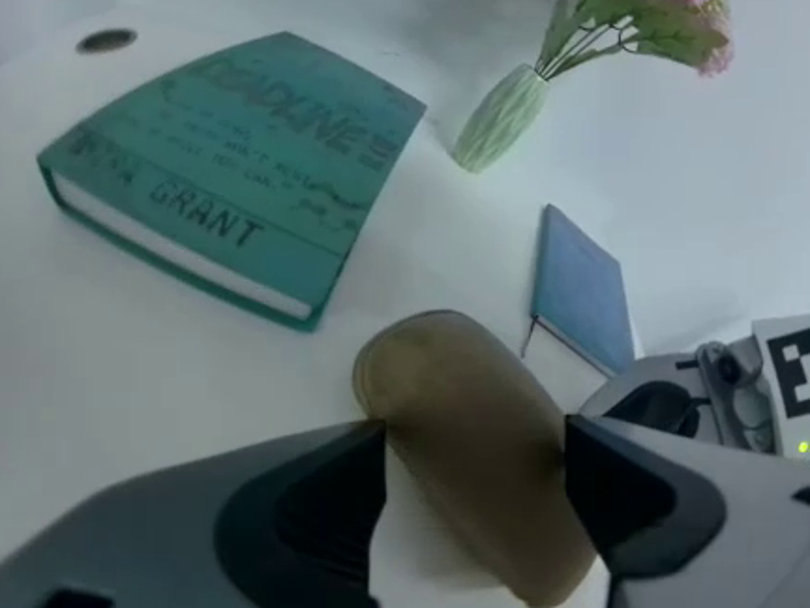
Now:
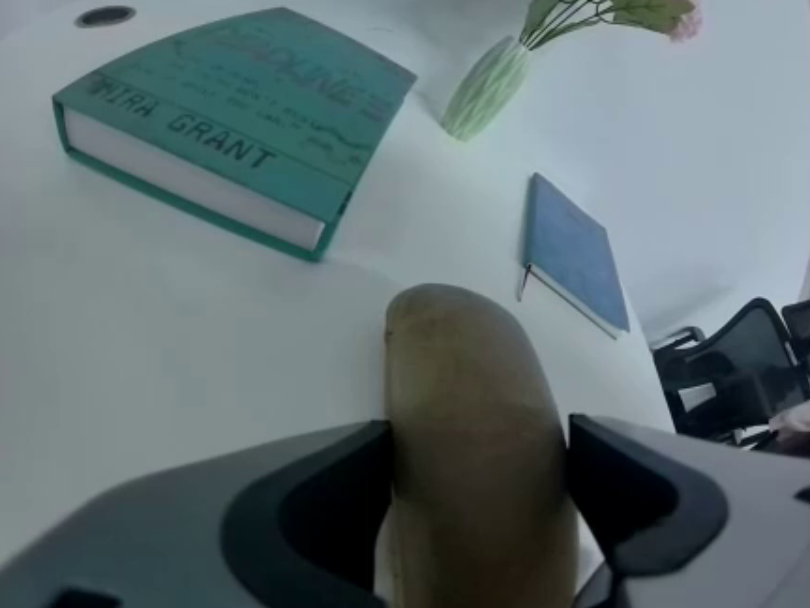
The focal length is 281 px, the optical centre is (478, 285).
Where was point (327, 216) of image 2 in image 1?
[316, 299]
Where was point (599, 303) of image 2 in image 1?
[606, 352]
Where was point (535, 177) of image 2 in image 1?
[548, 210]
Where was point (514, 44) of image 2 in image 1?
[530, 73]
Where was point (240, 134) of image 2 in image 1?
[226, 202]
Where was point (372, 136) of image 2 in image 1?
[371, 189]
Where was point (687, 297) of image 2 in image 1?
[697, 324]
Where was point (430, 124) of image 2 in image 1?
[439, 156]
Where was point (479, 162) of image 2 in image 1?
[489, 197]
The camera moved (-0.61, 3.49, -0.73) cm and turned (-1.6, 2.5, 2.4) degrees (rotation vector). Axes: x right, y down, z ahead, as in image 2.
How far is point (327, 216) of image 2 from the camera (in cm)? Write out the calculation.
Same point in image 1: (316, 299)
Lens distortion: too large to triangulate
Depth: about 10.9 cm
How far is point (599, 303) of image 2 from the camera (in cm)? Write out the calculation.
Same point in image 1: (606, 352)
Lens distortion: too large to triangulate
Depth: about 27.8 cm
